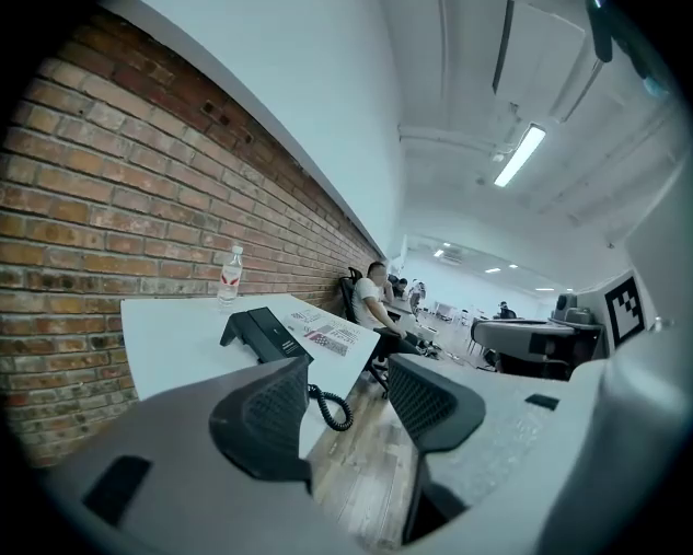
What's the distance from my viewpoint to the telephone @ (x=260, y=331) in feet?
Depth: 1.1 feet.
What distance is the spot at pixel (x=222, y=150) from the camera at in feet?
The depth is 1.3 feet.
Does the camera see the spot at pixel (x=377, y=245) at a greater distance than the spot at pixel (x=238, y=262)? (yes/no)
yes
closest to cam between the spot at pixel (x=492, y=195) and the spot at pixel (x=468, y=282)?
The spot at pixel (x=492, y=195) is closest.
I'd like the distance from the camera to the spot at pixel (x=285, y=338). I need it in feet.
Around 1.2 feet.
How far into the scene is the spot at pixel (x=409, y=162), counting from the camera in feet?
7.9 feet from the camera.
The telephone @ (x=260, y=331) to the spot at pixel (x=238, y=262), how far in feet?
Around 0.9 feet, point to point.
